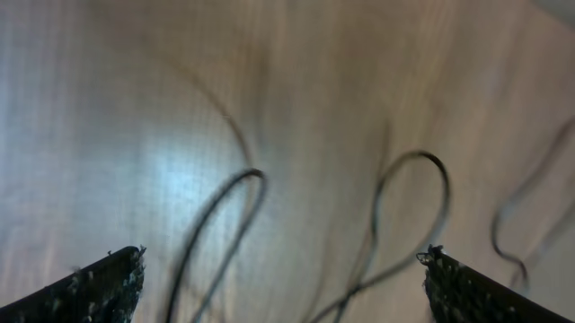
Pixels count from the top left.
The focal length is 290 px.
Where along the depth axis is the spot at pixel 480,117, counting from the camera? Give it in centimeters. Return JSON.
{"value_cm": 32.6}
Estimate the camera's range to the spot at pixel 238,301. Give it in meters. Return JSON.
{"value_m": 0.256}
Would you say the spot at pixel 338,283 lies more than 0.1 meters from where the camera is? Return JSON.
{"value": true}
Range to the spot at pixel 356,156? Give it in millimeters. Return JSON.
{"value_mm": 267}
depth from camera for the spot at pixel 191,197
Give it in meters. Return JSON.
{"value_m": 0.215}
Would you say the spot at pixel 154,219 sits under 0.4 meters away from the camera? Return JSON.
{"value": true}
